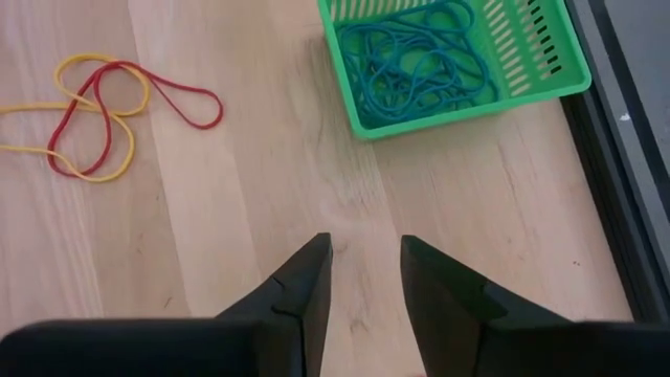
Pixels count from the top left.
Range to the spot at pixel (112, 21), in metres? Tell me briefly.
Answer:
It's 0.227 metres away.
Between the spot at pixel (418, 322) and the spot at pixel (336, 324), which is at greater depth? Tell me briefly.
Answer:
Looks like the spot at pixel (336, 324).
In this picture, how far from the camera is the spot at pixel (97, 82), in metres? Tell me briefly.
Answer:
Looks like 0.218 metres.
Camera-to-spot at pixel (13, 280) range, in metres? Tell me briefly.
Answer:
Roughly 0.197 metres from the viewpoint.
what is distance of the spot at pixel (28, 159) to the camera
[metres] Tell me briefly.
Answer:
0.208 metres, roughly.
